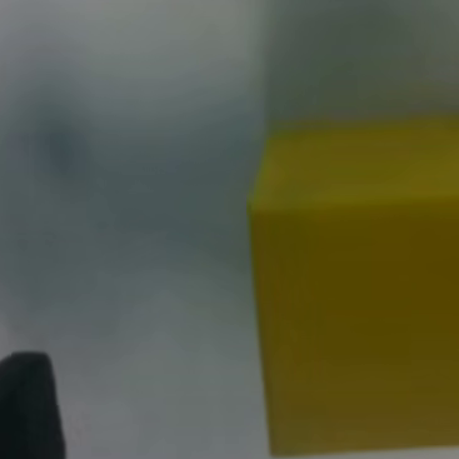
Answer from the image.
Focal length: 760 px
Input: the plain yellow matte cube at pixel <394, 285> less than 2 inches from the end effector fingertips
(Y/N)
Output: Y
